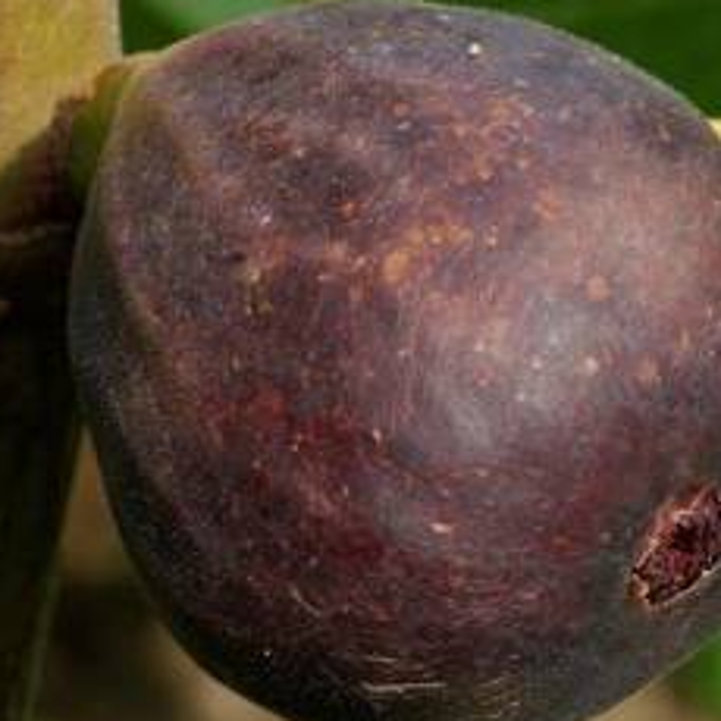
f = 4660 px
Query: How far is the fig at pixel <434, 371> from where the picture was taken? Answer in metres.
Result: 0.293 m
